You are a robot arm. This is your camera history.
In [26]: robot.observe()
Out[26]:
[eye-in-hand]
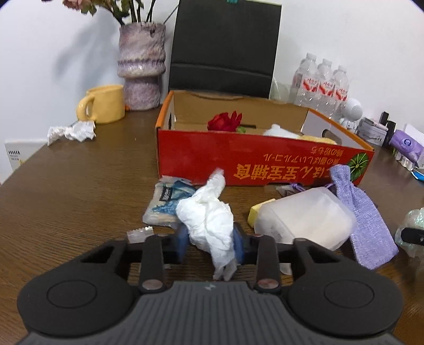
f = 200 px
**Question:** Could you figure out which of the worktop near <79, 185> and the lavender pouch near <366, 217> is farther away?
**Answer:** worktop

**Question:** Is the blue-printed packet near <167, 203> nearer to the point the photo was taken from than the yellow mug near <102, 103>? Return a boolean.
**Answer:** true

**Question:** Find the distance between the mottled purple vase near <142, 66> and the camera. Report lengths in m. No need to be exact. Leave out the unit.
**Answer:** 0.41

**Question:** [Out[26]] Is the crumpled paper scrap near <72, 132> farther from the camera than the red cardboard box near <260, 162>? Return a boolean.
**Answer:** true

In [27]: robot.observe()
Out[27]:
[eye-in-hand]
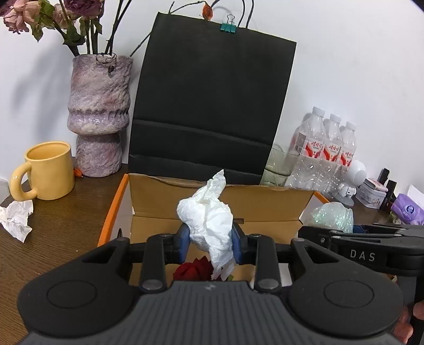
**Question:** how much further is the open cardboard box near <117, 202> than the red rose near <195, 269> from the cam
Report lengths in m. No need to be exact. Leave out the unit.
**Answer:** 0.04

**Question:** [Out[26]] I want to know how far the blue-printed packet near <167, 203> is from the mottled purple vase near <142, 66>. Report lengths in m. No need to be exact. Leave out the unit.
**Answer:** 0.39

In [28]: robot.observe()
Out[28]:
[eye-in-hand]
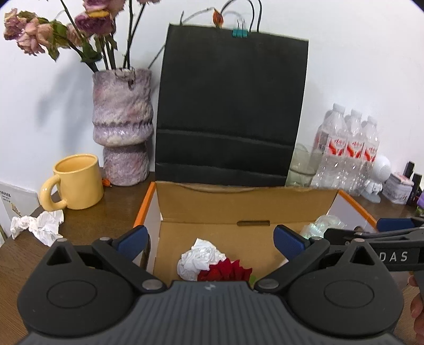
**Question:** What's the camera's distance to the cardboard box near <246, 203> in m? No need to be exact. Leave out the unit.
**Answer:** 0.30

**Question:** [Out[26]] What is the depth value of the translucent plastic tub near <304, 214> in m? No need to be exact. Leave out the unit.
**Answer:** 0.15

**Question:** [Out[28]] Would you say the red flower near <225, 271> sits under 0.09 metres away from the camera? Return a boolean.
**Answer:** false

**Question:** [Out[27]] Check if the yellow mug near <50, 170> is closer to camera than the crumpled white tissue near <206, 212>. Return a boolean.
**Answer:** false

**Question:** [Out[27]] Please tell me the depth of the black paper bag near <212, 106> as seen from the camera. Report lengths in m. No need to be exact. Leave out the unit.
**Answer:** 0.32

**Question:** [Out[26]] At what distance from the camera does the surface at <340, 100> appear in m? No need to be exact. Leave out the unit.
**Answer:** 0.50

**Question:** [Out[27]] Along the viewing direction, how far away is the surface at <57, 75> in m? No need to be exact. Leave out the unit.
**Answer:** 0.34

